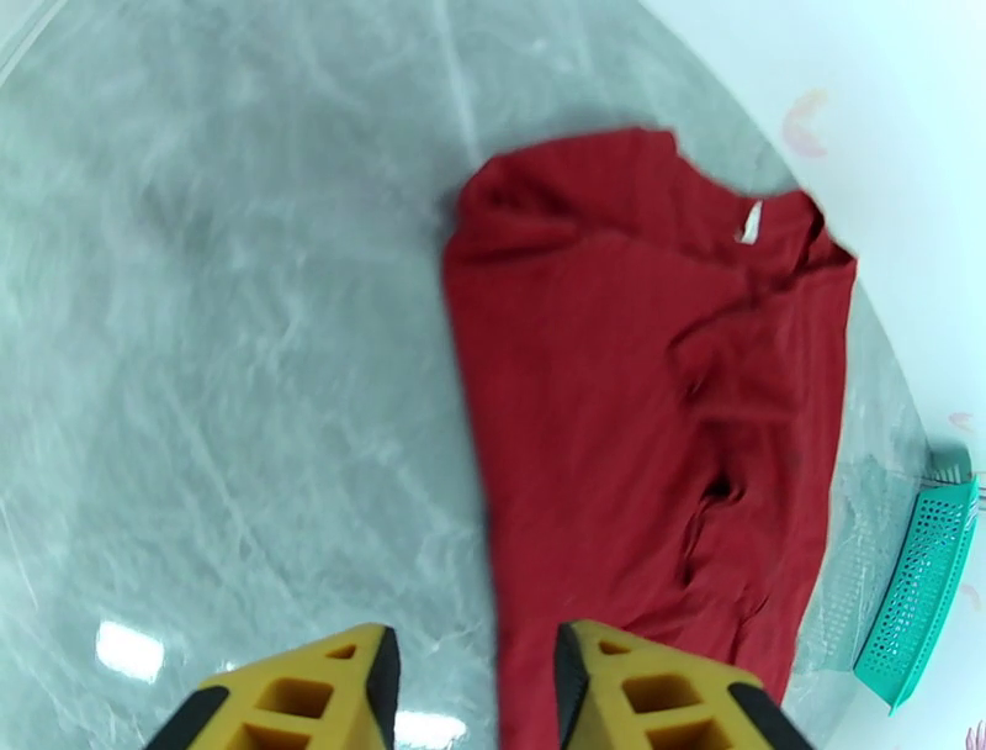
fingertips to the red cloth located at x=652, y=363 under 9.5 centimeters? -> no
